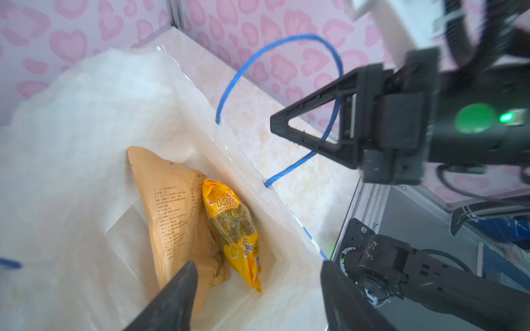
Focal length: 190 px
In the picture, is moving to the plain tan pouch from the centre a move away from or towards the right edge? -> Away from
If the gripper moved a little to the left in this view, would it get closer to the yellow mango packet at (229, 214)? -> Yes
